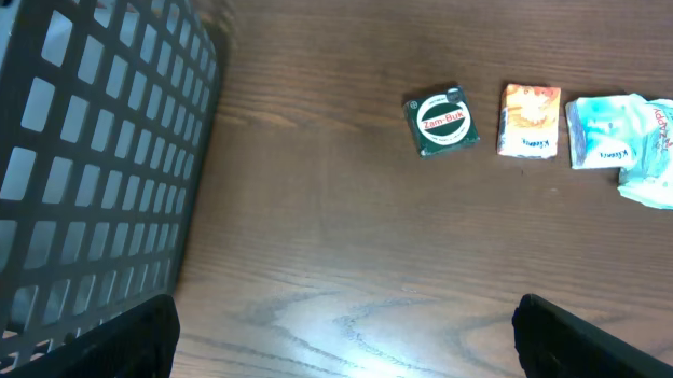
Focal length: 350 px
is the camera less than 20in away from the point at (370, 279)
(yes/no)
Yes
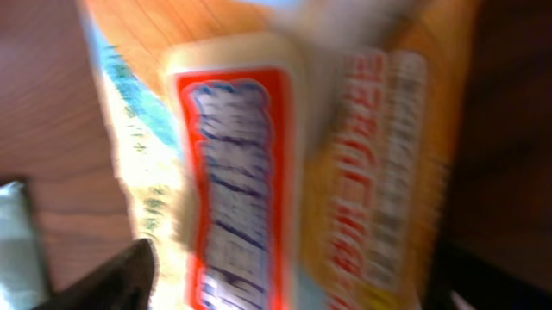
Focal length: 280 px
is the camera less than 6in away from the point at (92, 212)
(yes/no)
No
